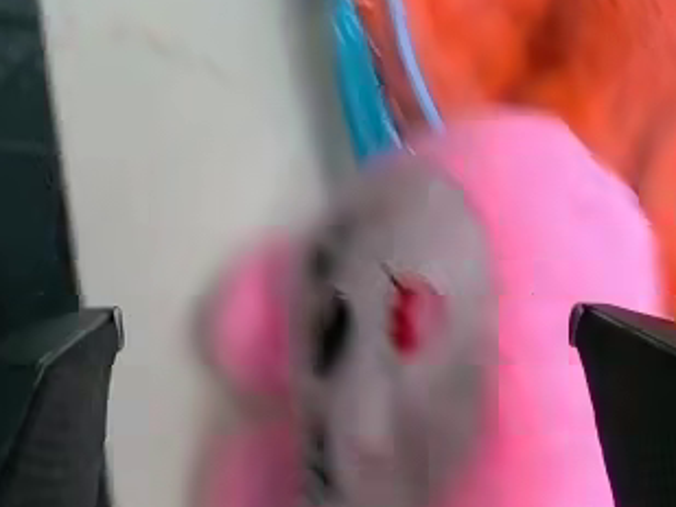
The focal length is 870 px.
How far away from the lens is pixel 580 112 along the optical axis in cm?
25.7

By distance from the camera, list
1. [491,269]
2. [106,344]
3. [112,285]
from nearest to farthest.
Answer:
[106,344] → [491,269] → [112,285]

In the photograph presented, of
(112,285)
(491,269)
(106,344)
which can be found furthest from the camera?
(112,285)

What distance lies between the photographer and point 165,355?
0.212m

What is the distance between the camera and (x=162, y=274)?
8.93 inches

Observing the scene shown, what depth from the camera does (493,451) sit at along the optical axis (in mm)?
129

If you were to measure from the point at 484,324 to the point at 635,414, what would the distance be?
0.046 m

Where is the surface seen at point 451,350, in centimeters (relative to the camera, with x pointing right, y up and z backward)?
(1.8, -1.5, -13.6)

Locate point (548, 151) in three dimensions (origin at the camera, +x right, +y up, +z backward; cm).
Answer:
(3.7, 1.8, -15.4)

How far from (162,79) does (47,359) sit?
20.6 cm

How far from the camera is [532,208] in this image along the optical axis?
0.477ft

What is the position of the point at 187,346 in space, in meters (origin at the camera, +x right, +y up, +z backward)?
(-0.038, -0.023, -0.215)

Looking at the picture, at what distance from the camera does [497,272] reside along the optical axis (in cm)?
14.0

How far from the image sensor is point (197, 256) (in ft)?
0.763

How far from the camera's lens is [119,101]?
262 mm

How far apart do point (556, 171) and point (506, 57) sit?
0.129 metres

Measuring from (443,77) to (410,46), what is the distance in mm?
14

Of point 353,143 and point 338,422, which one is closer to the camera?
point 338,422

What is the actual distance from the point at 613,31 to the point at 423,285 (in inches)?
6.78

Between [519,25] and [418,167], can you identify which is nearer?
[418,167]

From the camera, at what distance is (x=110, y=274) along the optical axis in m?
0.224

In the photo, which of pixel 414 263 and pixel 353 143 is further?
pixel 353 143

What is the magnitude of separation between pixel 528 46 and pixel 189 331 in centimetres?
14.1
